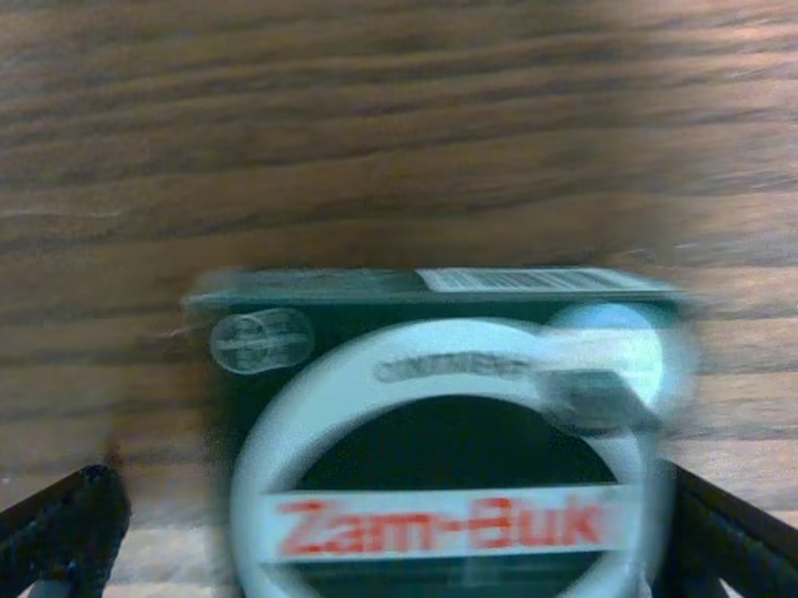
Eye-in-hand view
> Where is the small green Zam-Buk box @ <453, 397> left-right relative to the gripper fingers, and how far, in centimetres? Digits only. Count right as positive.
1.2
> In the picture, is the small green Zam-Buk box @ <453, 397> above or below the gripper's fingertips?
above
